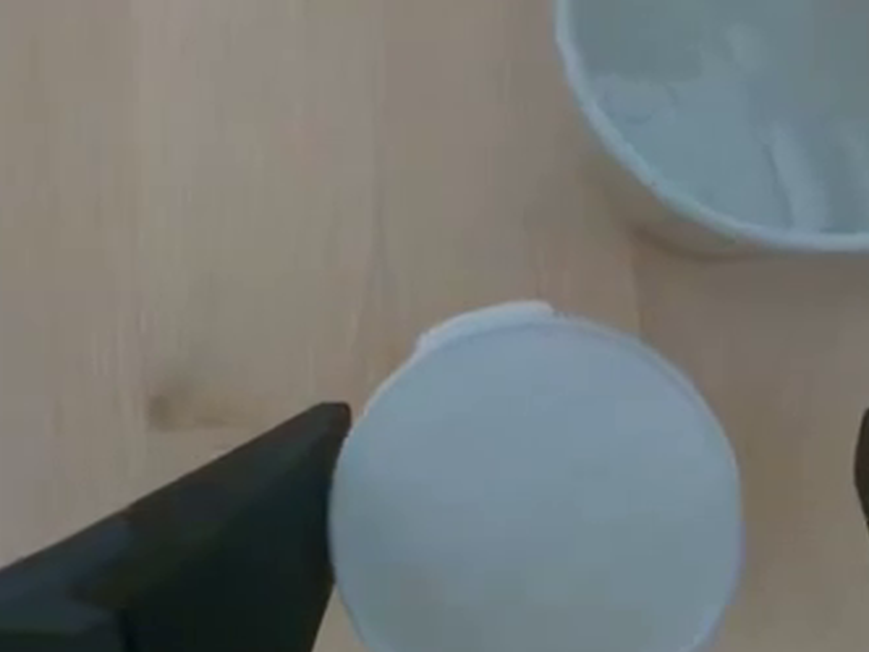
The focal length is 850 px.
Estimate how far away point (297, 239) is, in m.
0.158
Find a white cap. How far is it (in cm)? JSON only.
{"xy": [535, 514], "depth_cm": 8.8}
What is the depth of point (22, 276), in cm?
16.0
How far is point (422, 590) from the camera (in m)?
0.088
